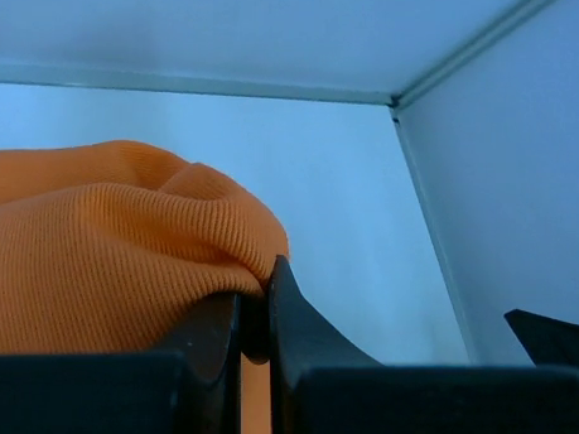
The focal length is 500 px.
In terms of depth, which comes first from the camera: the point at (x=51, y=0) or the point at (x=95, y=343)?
I'd say the point at (x=95, y=343).
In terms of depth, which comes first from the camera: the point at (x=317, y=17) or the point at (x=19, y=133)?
I'd say the point at (x=19, y=133).
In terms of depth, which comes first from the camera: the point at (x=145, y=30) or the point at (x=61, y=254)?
I'd say the point at (x=61, y=254).
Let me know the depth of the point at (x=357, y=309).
Close to 68.7 cm.
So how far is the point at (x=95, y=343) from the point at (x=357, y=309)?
Best guess: 60.1 cm.
